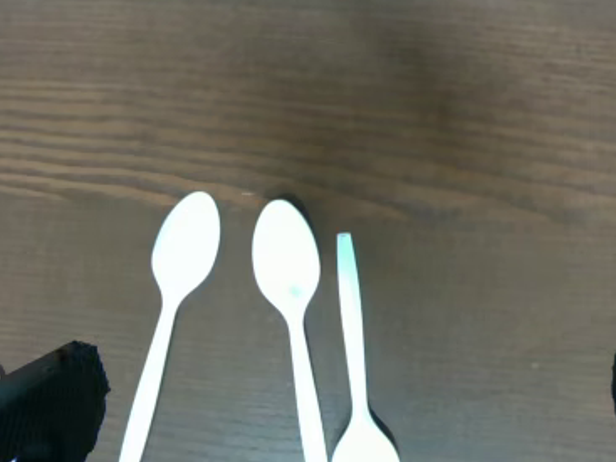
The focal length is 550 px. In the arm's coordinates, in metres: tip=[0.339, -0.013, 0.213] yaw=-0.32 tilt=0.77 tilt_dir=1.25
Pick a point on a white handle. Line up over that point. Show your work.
White handle: pixel (313, 441)
Spot straight below the gripper: (348, 363)
Error right in the picture: about -0.019 m
Error up in the picture: about -0.040 m
Picture right, in the arm's axes = (cos(yaw), sin(yaw)) = (cos(-0.32), sin(-0.32)) = (0.949, -0.315)
Picture up, in the arm's axes = (-sin(yaw), cos(yaw)) = (0.315, 0.949)
Move = error right * picture right + error up * picture up = -0.019 * (0.949, -0.315) + (-0.040) * (0.315, 0.949) = (-0.031, -0.032) m
New position = tip + move = (0.339, -0.013) + (-0.031, -0.032) = (0.308, -0.045) m
Length of the move = sqrt((-0.031)^2 + (-0.032)^2) = 0.045 m
Lined up before the move (within 0.02 m)? 0.045 >= 0.02, so no
